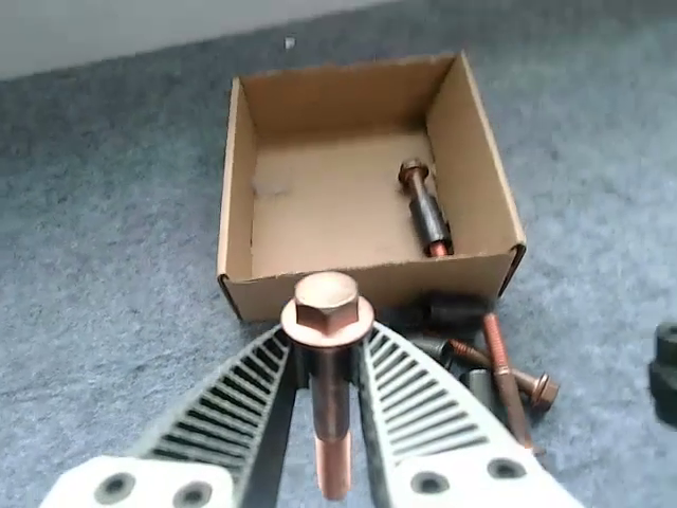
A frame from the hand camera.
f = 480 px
What should the robot do to move the copper bolt located at [542, 391] to where the cardboard box located at [321, 138] is? Give the distances along the camera's left/right, up/down and forward/back.
a: 11.1cm to the right / 15.1cm up / 11.6cm forward
b: 11.1cm to the left / 15.1cm down / 11.6cm forward
c: 11.1cm to the left / 15.1cm up / 11.6cm forward
d: 11.1cm to the right / 15.1cm down / 11.6cm forward
c
Is the cardboard box located at [321, 138] under 20cm across?
a: Yes
b: No
a
